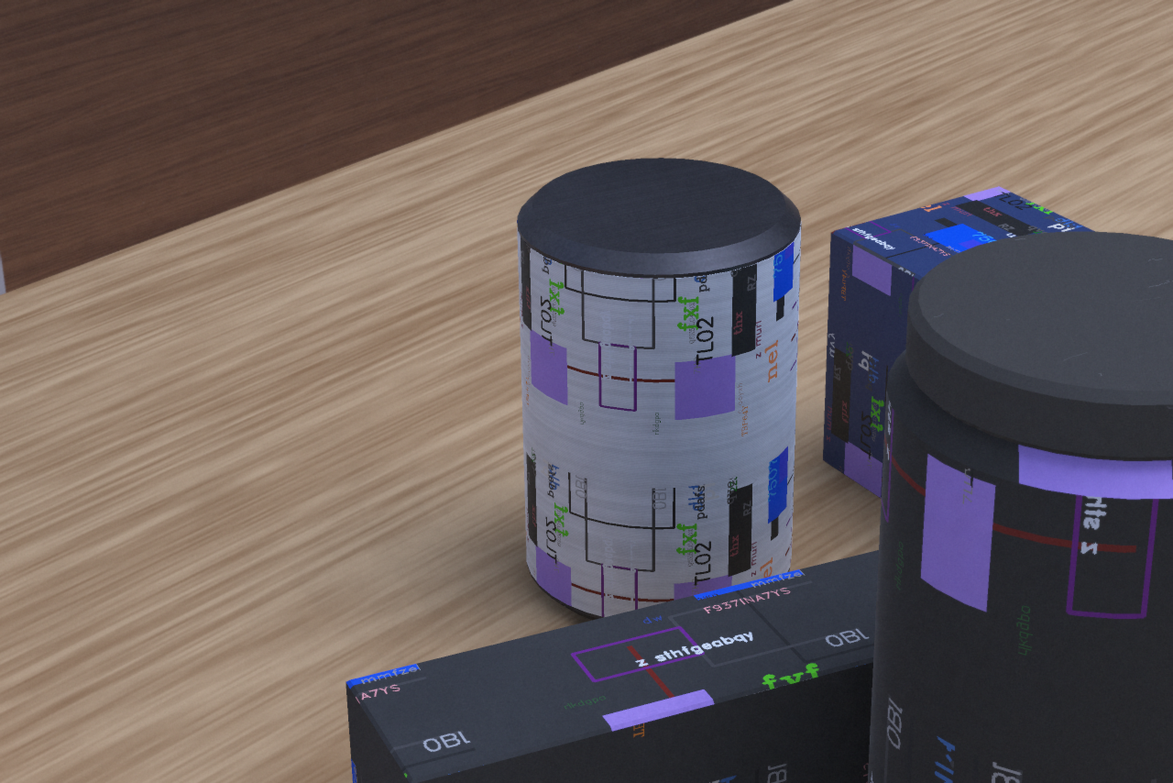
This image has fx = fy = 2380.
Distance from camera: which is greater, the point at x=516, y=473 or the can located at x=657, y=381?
the point at x=516, y=473
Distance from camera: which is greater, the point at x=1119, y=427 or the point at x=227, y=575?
the point at x=227, y=575
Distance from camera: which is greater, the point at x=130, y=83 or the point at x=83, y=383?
the point at x=130, y=83
